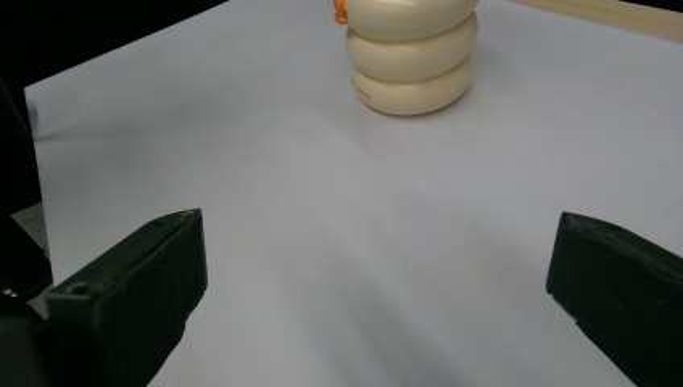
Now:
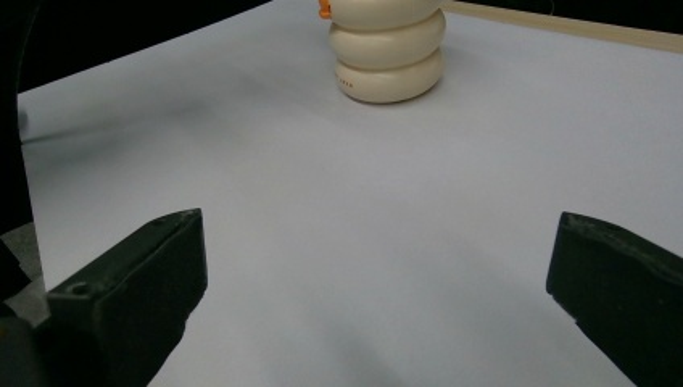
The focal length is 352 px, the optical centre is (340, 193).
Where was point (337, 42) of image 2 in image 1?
[354, 49]
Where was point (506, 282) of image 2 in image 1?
[525, 357]
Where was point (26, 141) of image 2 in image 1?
[38, 137]
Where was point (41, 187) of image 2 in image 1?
[52, 196]
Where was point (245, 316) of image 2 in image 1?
[248, 369]
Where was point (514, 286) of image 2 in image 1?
[534, 362]
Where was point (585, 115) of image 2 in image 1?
[633, 143]
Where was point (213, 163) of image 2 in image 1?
[221, 179]
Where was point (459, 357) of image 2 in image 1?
out of view
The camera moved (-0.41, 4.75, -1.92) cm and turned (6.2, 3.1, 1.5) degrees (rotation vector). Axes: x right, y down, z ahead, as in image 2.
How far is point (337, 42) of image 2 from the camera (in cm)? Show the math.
In image 1: (354, 49)
Lens distortion: small
With the camera's turn undone = (354, 49) rotated by (-6.2, -3.1, -1.5) degrees = (332, 92)
Disparity in y = 92 − 42 = 50 px
Pixels from centre = 92 − 193 = -101 px
Depth = (focal length × move down − pixels from centre × move ahead) ÷ disparity = (352 × 4.75 − (-101) × (-1.92)) ÷ 50 = (1672 − 193.92) ÷ 50 = 1478.08 ÷ 50 = 29.6 cm
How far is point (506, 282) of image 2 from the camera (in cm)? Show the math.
In image 1: (525, 357)
Lens distortion: small
With the camera's turn undone = (525, 357) rotated by (-6.2, -3.1, -1.5) degrees = (516, 396)
Disparity in y = 396 − 282 = 114 px
Pixels from centre = 396 − 193 = 203 px
Depth = (focal length × move down − pixels from centre × move ahead) ÷ disparity = (352 × 4.75 − 203 × (-1.92)) ÷ 114 = (1672 − (-389.76)) ÷ 114 = 2061.76 ÷ 114 = 18.1 cm
